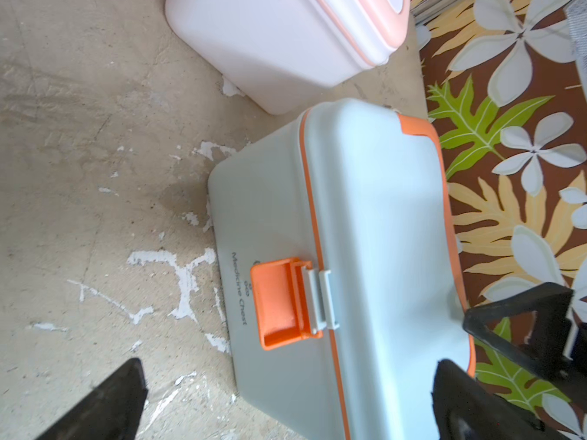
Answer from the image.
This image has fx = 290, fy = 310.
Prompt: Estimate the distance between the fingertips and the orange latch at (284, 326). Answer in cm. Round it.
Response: 8 cm

